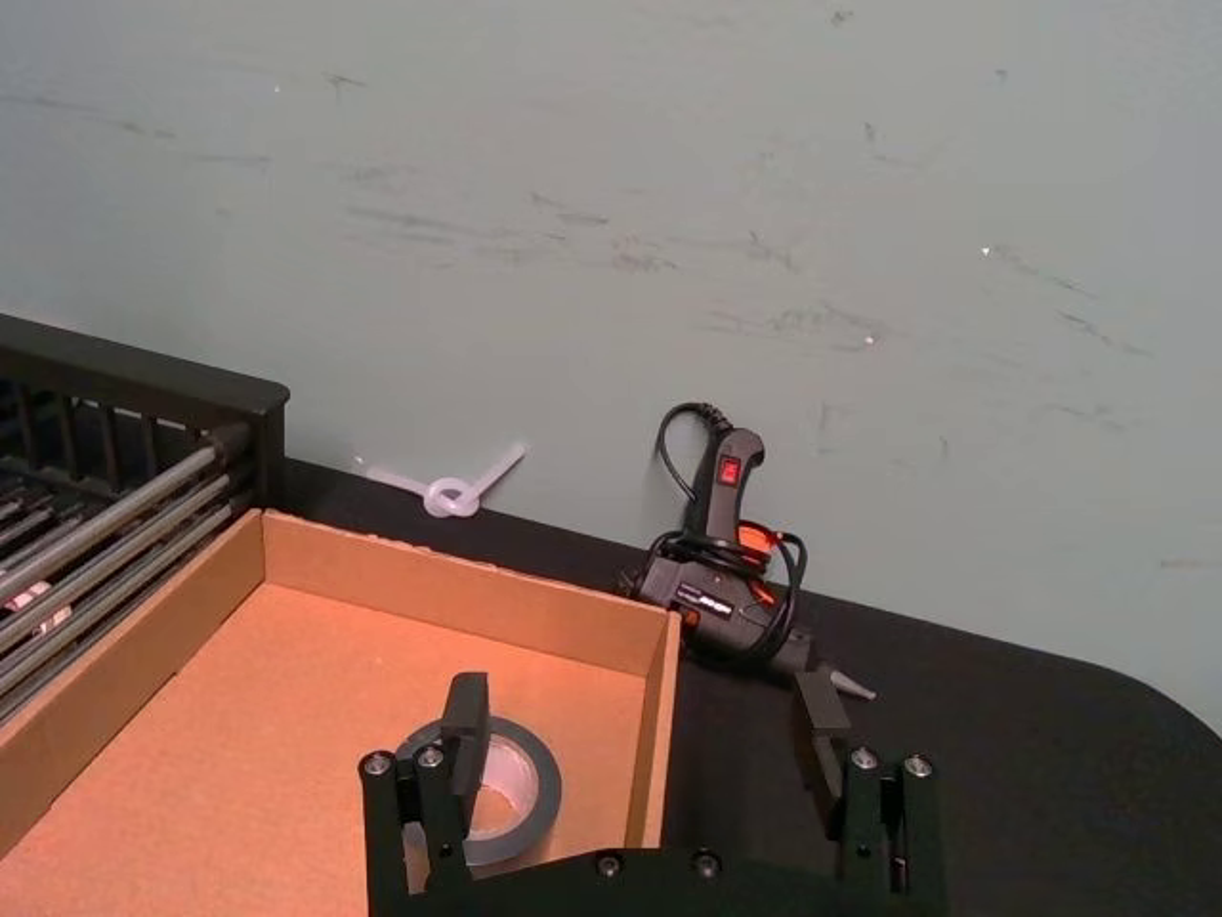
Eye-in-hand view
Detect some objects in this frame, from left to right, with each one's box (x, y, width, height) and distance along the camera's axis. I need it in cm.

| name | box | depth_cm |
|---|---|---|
| cardboard box | [0, 512, 678, 403] | 27.0 |
| white plastic cable tie | [355, 443, 172, 75] | 43.1 |
| gray tape roll | [395, 716, 166, 151] | 27.6 |

